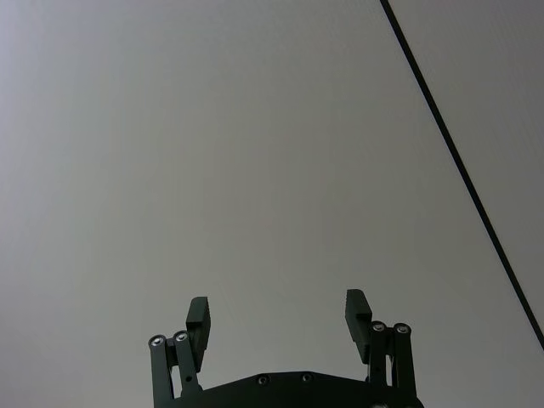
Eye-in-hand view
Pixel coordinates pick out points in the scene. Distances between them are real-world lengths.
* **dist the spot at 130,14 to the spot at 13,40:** 15.1 centimetres.
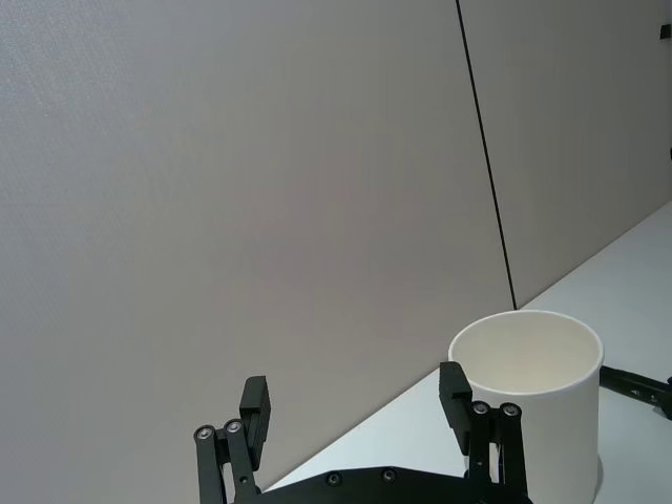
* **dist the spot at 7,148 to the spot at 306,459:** 32.5 centimetres.
